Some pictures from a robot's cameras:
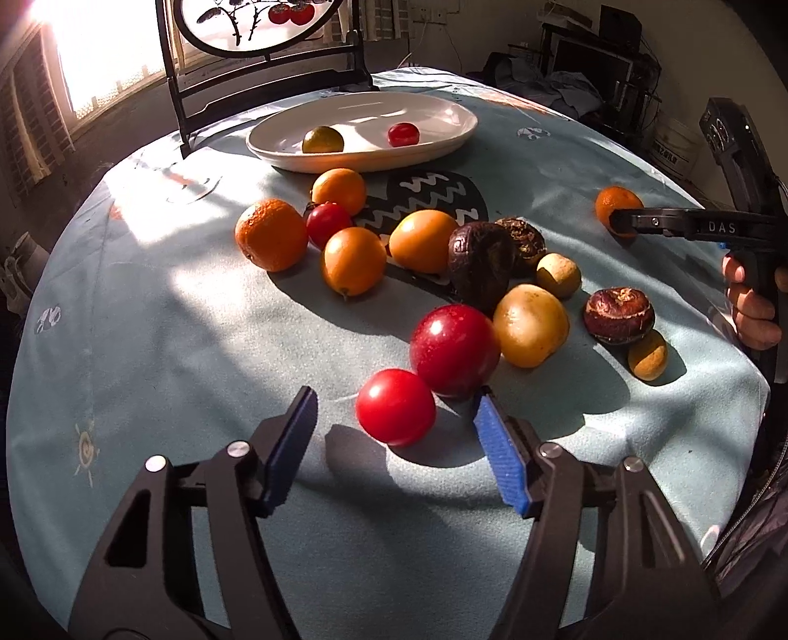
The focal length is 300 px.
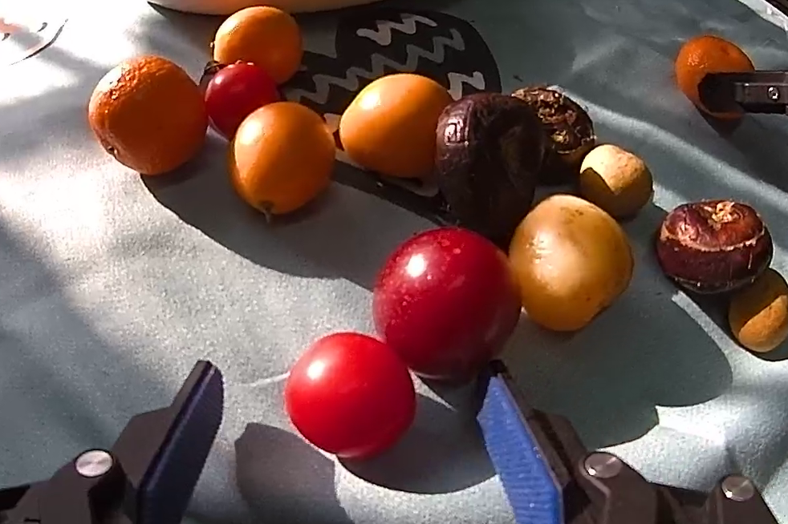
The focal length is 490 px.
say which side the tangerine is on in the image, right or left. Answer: right
